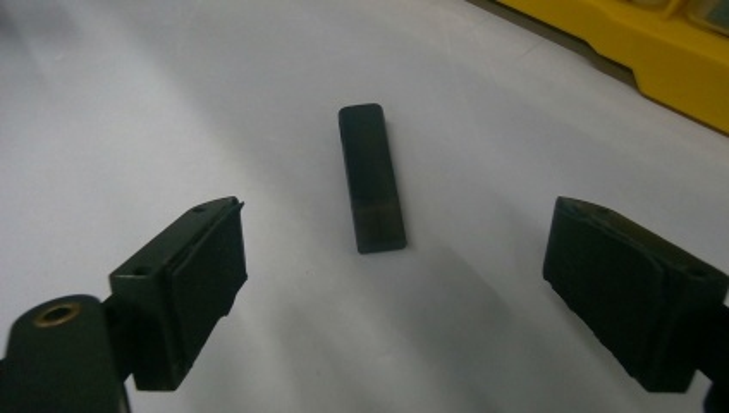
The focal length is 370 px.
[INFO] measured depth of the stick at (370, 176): 13cm
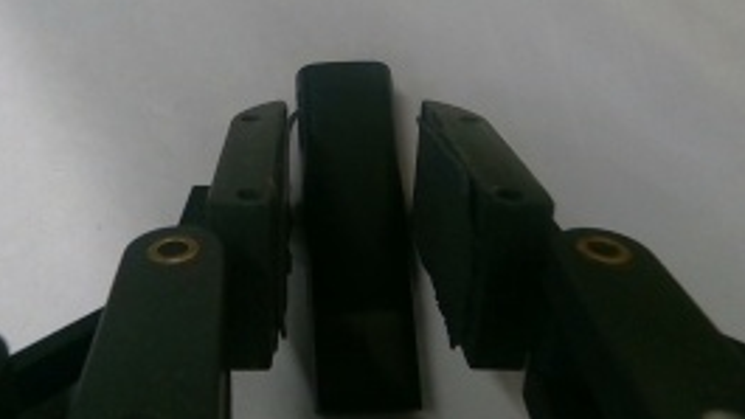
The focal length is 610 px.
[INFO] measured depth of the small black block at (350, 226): 9cm
